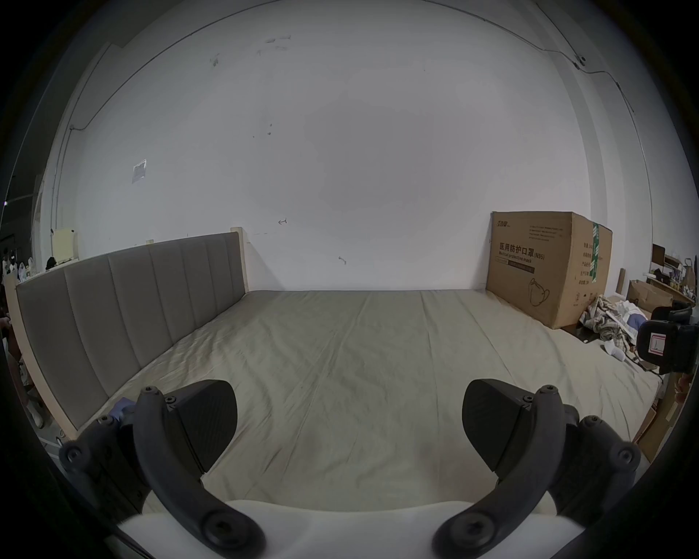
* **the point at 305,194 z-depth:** 105 cm.
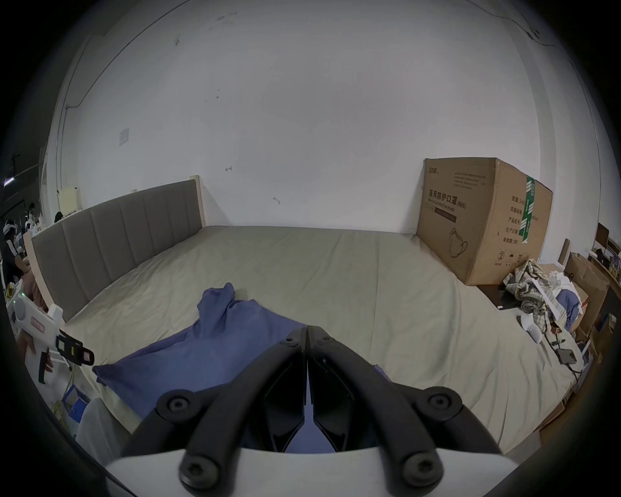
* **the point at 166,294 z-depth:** 49 cm.
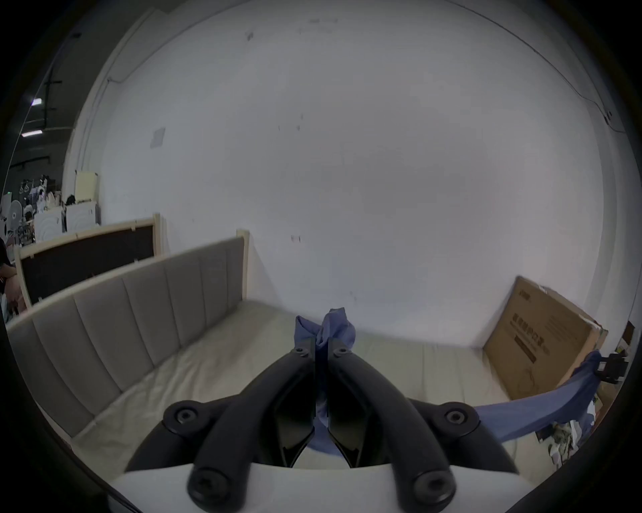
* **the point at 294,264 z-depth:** 94 cm.
